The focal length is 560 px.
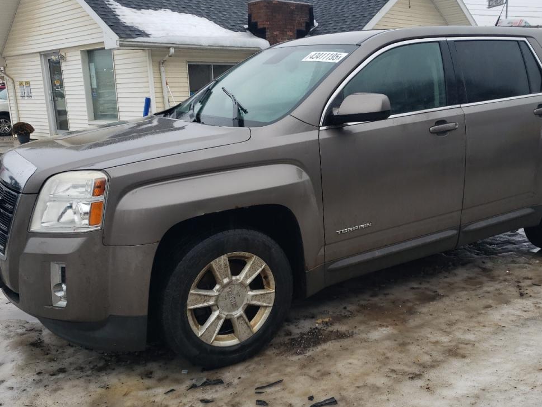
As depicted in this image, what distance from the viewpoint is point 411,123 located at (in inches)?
148

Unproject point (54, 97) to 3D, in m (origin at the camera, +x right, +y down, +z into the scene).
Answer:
(-6.46, -3.17, 17.29)

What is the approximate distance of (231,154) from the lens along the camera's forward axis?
3.15 m

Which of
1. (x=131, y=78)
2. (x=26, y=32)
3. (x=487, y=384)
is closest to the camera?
(x=487, y=384)

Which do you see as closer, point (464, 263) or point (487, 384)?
point (487, 384)

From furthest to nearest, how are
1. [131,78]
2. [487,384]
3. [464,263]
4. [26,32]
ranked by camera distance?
[26,32]
[131,78]
[464,263]
[487,384]

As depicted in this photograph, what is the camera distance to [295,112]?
344cm

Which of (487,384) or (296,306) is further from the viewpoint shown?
(296,306)

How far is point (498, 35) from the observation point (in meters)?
4.40

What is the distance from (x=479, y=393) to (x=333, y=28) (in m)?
13.8

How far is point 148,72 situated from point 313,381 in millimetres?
11633

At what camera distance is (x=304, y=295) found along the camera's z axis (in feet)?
11.7

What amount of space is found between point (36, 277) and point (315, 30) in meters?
14.2

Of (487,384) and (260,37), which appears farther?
(260,37)

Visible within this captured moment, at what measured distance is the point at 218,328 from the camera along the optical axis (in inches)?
128

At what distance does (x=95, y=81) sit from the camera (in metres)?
15.6

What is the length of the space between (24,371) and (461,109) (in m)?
3.35

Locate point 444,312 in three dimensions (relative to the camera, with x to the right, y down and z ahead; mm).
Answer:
(1234, 775, 3926)

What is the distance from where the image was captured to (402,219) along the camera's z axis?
3.79 m

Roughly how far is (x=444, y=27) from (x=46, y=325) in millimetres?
3407

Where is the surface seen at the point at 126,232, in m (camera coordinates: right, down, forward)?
(-0.73, 0.14, 2.88)

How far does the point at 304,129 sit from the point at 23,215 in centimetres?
162

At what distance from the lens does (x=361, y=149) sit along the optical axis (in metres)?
3.54
